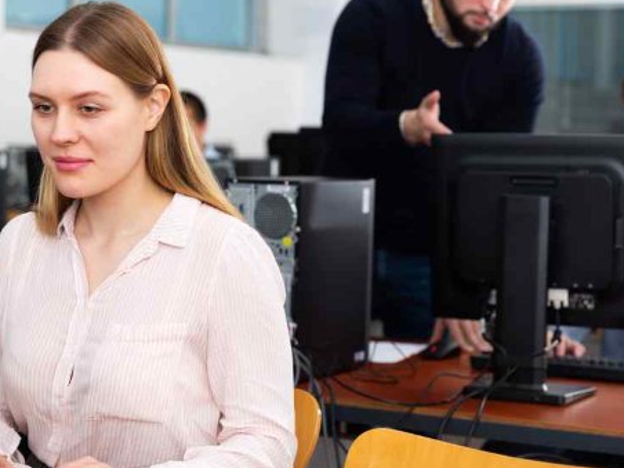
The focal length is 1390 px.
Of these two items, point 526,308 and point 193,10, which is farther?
point 193,10

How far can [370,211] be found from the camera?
9.40 ft

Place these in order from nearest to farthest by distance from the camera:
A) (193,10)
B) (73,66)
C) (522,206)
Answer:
1. (73,66)
2. (522,206)
3. (193,10)

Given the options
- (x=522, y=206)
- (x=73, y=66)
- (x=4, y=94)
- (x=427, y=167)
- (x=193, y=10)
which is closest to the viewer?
(x=73, y=66)

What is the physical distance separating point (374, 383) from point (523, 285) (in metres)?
0.36

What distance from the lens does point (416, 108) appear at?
325 cm

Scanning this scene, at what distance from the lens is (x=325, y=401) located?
8.17 ft

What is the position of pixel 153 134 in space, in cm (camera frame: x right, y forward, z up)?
(-22, 189, 14)

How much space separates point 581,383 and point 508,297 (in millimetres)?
271

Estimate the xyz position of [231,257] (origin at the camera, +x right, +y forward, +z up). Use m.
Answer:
(-0.11, 1.83, -0.03)

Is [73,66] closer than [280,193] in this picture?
Yes

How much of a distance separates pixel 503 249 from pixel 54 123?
1031 mm

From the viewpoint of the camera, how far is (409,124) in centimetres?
296

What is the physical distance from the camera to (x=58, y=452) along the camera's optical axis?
5.99 ft

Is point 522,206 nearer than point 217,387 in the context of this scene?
No

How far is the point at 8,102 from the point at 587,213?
5.04 metres

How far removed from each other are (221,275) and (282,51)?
7881 mm

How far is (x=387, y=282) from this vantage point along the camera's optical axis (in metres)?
3.25

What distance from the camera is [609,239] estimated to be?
252 centimetres

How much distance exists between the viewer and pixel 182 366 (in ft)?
5.92

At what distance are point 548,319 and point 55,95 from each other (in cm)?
119

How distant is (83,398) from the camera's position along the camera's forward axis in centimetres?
180

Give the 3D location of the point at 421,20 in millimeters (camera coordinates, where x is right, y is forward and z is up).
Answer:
(255, 3227, 498)
